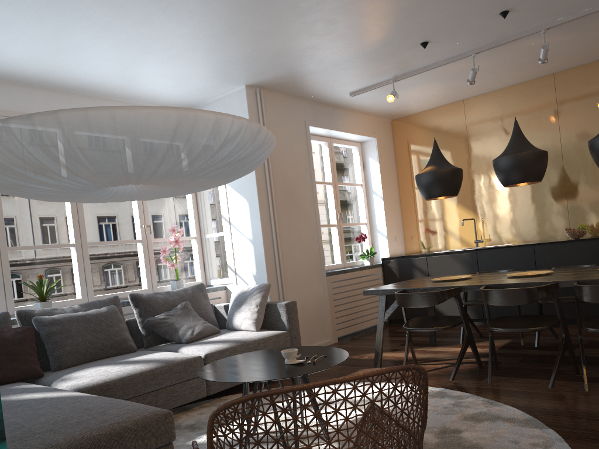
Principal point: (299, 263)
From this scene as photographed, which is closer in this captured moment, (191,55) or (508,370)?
(508,370)

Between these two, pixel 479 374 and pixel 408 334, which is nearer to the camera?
pixel 479 374

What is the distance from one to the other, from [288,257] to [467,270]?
217 cm

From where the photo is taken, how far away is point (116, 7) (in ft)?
11.1

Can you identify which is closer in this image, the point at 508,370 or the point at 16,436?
the point at 16,436

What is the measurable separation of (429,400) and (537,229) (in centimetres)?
366

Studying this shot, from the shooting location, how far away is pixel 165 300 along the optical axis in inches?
181

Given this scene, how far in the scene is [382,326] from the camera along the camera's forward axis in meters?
4.49

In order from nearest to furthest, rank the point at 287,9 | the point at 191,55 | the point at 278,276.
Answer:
the point at 287,9 → the point at 191,55 → the point at 278,276

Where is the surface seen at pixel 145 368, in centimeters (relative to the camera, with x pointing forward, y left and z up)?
(346, 103, -70)

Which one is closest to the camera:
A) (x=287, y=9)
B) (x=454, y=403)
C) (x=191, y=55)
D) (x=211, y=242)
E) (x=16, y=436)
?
(x=16, y=436)

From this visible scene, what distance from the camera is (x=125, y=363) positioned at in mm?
3596

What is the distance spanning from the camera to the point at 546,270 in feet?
14.7

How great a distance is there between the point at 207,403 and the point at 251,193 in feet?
7.19

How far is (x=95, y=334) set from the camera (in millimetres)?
3882

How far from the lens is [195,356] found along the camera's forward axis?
3.75 m

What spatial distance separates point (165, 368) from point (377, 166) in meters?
4.44

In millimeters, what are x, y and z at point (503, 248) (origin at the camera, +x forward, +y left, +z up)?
(5774, -2282, 170)

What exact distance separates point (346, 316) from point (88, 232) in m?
49.4

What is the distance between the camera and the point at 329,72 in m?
5.06

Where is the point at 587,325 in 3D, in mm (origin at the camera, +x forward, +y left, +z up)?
(3326, -1849, -399)

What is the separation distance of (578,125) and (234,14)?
419cm

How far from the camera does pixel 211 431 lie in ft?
4.49
